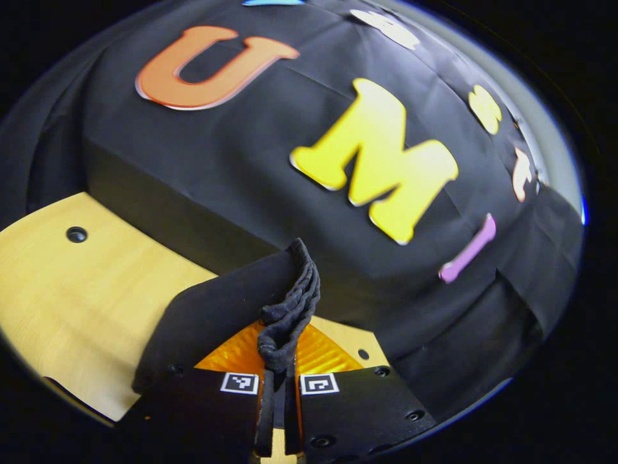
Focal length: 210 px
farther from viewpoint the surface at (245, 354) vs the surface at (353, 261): surface at (353, 261)
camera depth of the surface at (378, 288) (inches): 18.5
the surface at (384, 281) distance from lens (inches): 18.2
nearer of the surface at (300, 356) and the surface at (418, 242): surface at (300, 356)
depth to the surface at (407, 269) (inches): 17.7
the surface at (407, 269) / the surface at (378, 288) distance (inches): 3.5
